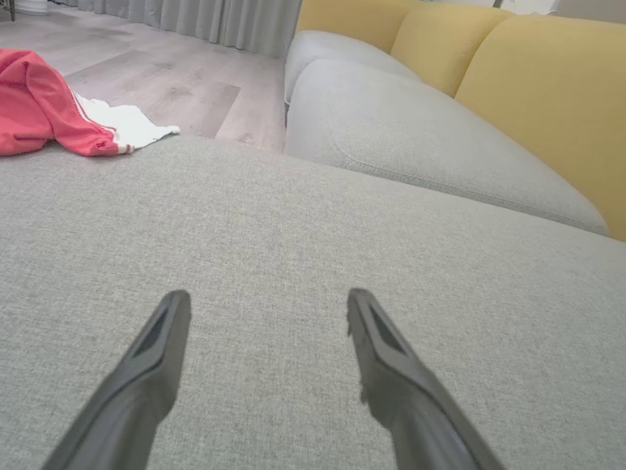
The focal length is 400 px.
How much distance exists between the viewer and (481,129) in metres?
1.023

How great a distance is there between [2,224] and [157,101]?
65.95 inches

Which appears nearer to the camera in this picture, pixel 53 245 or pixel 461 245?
pixel 53 245

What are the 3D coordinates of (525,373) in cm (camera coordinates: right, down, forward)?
(12.9, 8.4, 24.6)

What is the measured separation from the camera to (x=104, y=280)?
0.684 feet

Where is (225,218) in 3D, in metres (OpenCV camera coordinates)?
(-0.065, -0.012, 0.292)

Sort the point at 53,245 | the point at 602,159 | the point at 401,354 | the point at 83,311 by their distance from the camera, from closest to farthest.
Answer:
the point at 401,354 < the point at 83,311 < the point at 53,245 < the point at 602,159

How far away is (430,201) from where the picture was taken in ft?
1.465

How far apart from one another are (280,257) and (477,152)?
2.109ft

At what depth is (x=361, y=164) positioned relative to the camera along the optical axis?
0.670 metres

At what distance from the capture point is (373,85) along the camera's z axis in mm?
1143

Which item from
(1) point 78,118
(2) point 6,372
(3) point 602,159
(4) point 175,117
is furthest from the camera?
(4) point 175,117

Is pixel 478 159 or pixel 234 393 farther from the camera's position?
pixel 478 159

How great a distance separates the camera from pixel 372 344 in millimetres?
84

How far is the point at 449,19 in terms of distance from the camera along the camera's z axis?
6.291 ft

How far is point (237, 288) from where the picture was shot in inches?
9.15

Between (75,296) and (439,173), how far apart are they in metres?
0.618

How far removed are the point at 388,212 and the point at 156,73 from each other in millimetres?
2135

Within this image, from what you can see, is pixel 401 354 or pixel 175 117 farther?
pixel 175 117

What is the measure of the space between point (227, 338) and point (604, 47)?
3.872 feet

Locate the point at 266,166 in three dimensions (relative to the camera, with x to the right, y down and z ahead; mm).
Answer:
(-49, -70, 410)

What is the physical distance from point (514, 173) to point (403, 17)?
2.288m

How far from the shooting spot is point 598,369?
0.268 m
